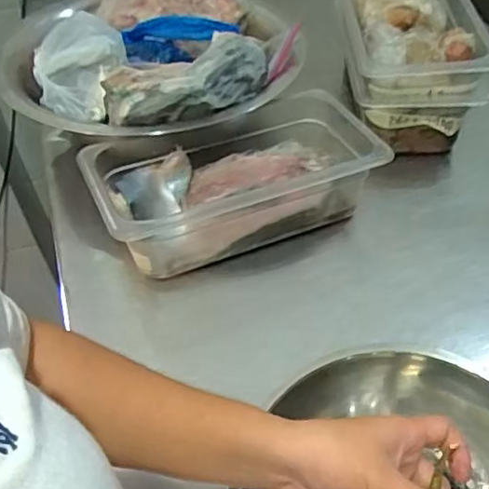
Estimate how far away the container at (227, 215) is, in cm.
65.6
